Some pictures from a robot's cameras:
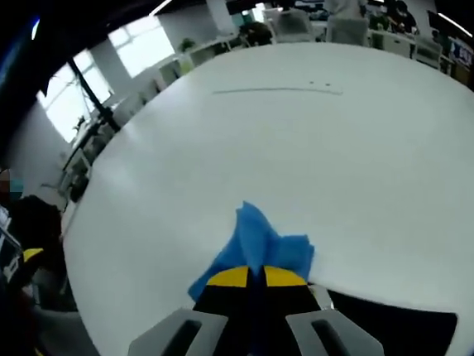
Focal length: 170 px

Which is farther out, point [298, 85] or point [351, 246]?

point [298, 85]

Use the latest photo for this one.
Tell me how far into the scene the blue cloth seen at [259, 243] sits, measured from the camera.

about 11.4 centimeters

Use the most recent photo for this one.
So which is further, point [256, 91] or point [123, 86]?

point [123, 86]

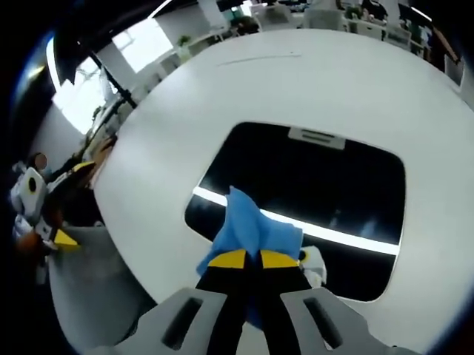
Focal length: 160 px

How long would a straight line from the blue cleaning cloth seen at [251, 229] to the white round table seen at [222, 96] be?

about 27.8 centimeters

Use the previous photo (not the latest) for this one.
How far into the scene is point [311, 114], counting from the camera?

about 22.6 centimeters

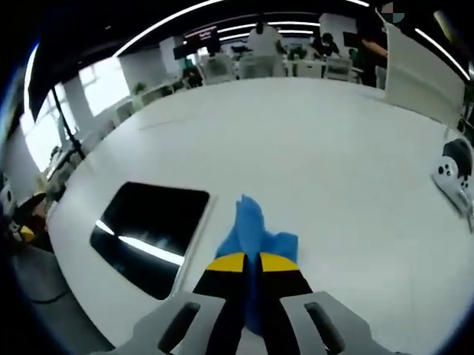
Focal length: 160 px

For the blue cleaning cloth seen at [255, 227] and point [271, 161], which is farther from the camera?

point [271, 161]

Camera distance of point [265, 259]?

about 9.5 centimeters

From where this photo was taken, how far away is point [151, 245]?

about 17.5 centimeters

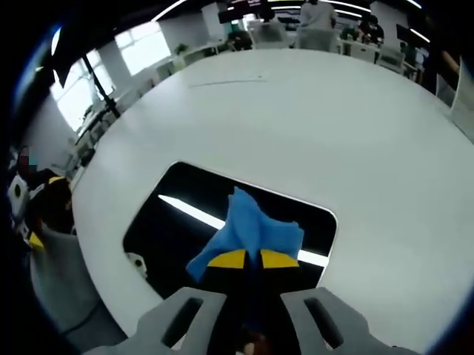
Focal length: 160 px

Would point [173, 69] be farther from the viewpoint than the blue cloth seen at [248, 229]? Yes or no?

yes

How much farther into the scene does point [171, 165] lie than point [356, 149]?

about 4.7 centimeters

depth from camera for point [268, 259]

about 9.3 centimeters

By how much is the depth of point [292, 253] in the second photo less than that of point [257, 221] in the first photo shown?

2.5 centimeters

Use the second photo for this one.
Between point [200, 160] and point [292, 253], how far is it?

about 17.3 centimeters

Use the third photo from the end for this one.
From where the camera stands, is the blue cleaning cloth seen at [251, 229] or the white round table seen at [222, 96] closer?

the blue cleaning cloth

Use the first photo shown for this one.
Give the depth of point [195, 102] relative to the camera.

about 40.5 centimeters

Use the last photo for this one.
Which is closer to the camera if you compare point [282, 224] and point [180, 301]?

point [180, 301]

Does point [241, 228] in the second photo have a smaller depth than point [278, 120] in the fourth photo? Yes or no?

yes

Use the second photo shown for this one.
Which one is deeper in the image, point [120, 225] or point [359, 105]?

point [120, 225]

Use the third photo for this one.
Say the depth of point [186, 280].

about 14.2 centimeters

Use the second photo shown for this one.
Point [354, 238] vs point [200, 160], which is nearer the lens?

point [354, 238]

